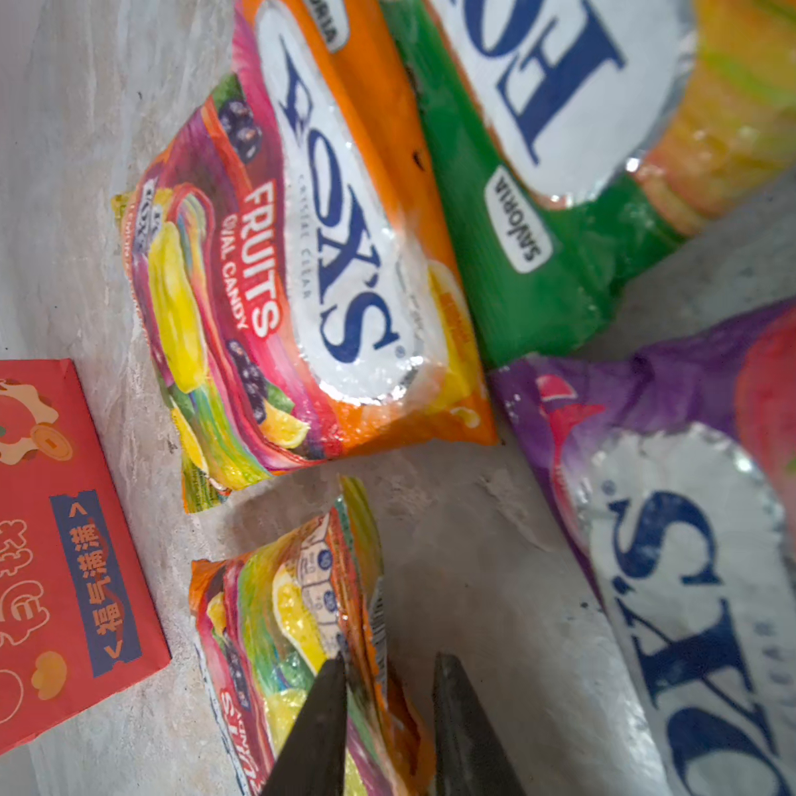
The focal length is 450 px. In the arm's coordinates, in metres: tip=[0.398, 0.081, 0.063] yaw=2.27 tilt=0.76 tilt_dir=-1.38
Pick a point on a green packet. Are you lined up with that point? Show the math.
Green packet: pixel (608, 117)
Going straight down, the gripper lands at: (383, 684)
Gap right in the image ~ 0.035 m
Gap up in the image ~ 0.100 m
Image right, in the arm's axes = (cos(yaw), sin(yaw)) = (cos(2.27), sin(2.27)) = (-0.644, 0.765)
Image up, in the arm's axes = (-sin(yaw), cos(yaw)) = (-0.765, -0.644)
Move = gap right * image right + gap up * image up = 0.035 * (-0.644, 0.765) + 0.100 * (-0.765, -0.644) = (-0.099, -0.038) m
Target = tip + move = (0.398, 0.081) + (-0.099, -0.038) = (0.299, 0.043) m
Length of the move = sqrt((-0.099)**2 + (-0.038)**2) = 0.106 m
Lined up (within 0.02 m)? 0.106 >= 0.02, so no
